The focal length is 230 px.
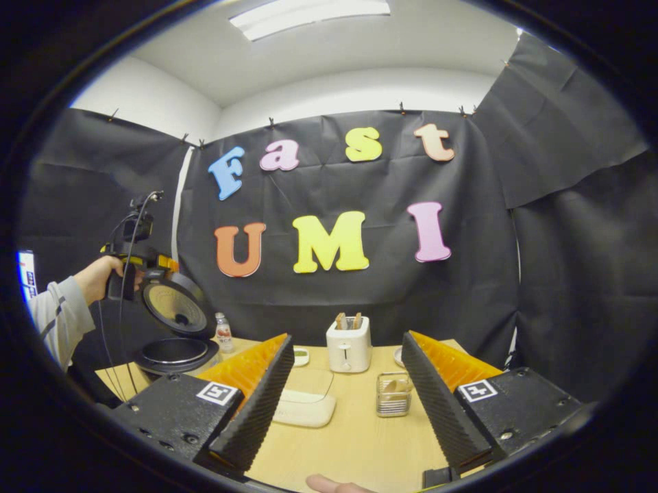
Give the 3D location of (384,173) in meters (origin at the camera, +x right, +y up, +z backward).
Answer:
(0.289, 0.438, -1.077)

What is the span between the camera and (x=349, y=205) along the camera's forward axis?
1.083 meters

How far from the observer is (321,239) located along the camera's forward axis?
1.073 m

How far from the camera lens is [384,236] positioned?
100.5 cm

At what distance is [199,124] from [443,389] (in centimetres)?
260.6

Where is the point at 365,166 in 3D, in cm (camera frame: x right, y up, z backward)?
(19.0, 48.8, -109.1)

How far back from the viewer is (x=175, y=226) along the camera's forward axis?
1100 mm

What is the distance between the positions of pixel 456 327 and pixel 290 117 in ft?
5.776

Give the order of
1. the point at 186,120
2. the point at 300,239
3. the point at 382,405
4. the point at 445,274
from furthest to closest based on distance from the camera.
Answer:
the point at 186,120
the point at 300,239
the point at 445,274
the point at 382,405

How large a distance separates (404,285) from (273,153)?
1.082 metres

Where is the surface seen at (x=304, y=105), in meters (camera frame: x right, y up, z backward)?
(-0.223, 1.330, -1.467)

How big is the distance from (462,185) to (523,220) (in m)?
0.375

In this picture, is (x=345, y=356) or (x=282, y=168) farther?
(x=282, y=168)

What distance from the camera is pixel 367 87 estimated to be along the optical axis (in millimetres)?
1316

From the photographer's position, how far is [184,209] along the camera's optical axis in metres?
1.119

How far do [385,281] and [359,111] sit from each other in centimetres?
125.9

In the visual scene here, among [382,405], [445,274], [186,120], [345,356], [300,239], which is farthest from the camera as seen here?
[186,120]

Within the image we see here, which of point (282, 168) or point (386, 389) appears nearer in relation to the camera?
point (386, 389)

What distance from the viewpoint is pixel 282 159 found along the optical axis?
1.153 m

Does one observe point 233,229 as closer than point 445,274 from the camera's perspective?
No

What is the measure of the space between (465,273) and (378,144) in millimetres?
908

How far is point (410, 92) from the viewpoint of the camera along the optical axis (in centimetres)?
122.6

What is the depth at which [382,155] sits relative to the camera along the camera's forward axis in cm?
109.5
